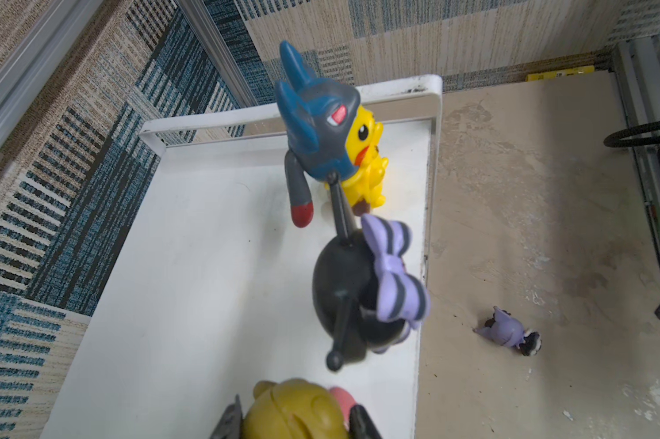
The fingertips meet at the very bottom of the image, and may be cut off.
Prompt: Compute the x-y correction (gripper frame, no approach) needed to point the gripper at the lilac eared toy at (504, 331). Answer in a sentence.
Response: In the gripper's frame, pointing the fingers straight at the lilac eared toy at (504, 331) calls for a shift of 0.257 m right and 0.158 m down.

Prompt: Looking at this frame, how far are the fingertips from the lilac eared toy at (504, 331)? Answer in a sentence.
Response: Measured from the fingertips, the lilac eared toy at (504, 331) is 0.375 m away.

